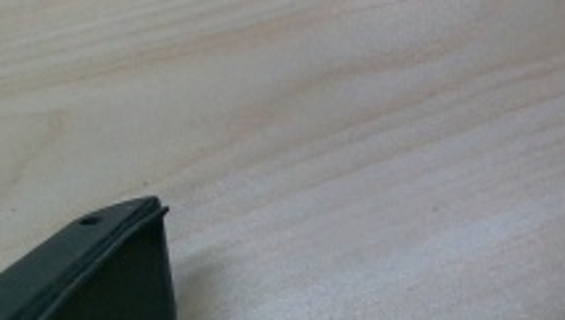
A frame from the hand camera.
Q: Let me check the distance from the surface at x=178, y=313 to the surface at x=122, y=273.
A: 27 mm
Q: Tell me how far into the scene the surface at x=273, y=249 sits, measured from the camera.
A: 105 mm
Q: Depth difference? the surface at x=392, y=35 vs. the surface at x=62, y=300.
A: 56 mm
